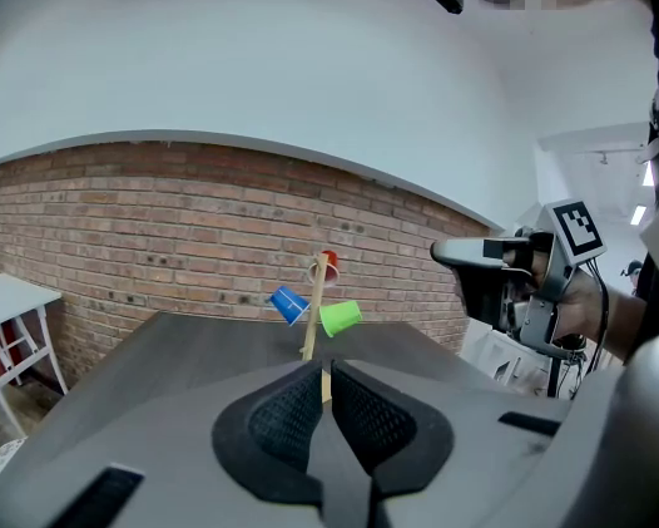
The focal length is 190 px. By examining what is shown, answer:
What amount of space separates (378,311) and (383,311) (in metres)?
0.033

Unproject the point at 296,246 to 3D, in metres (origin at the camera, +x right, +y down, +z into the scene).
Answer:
(-0.139, -0.074, 0.784)

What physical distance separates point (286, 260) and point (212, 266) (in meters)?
0.303

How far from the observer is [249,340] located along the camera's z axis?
0.609 meters

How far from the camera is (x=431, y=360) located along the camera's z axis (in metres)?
0.638

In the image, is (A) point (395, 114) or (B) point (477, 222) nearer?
(A) point (395, 114)

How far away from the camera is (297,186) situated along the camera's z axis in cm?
74.9

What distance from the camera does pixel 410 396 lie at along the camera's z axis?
64mm

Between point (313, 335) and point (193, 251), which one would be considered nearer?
point (313, 335)

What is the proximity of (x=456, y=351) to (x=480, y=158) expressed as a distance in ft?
4.578

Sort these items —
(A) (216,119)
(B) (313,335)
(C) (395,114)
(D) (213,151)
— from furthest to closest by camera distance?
(C) (395,114) > (D) (213,151) > (A) (216,119) > (B) (313,335)

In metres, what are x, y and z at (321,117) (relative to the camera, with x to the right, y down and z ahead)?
(-0.028, -0.538, 0.598)

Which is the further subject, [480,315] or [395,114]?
[395,114]

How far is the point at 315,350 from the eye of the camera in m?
0.627

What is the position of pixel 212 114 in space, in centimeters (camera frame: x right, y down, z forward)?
(-39.1, -50.7, 48.4)

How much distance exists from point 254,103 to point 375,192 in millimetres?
623

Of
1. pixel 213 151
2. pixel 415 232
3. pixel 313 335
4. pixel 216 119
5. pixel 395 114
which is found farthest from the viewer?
pixel 415 232

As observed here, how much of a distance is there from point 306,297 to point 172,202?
687mm

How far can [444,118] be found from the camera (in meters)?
0.768

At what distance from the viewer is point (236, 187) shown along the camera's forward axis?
675 millimetres

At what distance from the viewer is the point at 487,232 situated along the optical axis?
1203mm

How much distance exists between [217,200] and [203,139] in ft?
0.765

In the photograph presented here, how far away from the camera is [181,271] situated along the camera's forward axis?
0.649 m
